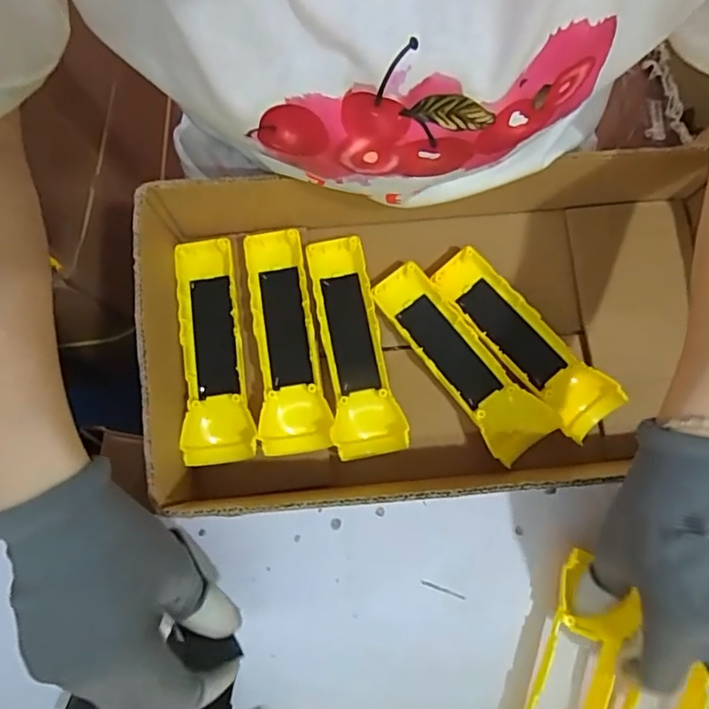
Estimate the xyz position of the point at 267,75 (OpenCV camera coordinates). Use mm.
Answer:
(-41, -131, 260)

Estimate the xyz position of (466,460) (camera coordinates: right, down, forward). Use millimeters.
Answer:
(80, 75, 392)

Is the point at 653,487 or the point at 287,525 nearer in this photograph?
the point at 653,487

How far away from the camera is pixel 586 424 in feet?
1.359

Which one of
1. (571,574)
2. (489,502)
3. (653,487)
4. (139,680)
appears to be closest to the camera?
(139,680)

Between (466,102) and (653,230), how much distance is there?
0.278 meters

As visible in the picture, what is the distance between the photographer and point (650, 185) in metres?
0.437

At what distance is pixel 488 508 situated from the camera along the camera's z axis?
1.203 ft

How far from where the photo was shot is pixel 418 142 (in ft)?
0.924

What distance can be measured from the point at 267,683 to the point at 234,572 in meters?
0.068

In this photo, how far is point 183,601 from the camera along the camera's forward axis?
278 mm

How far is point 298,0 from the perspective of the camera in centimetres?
23.1

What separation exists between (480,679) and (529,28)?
35.3 centimetres

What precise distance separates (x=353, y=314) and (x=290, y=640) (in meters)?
0.227

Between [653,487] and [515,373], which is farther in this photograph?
[515,373]

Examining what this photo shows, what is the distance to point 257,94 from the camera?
10.47 inches

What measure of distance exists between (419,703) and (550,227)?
35.3 centimetres

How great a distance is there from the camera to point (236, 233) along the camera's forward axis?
0.427 m

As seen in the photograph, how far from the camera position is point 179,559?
27.7cm

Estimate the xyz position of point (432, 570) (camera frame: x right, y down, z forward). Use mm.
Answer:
(51, 140, 359)

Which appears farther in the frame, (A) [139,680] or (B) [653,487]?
(B) [653,487]

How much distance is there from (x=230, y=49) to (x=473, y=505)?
0.979 ft

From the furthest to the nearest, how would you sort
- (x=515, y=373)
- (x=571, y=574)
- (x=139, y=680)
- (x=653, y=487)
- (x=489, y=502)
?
1. (x=515, y=373)
2. (x=489, y=502)
3. (x=571, y=574)
4. (x=653, y=487)
5. (x=139, y=680)
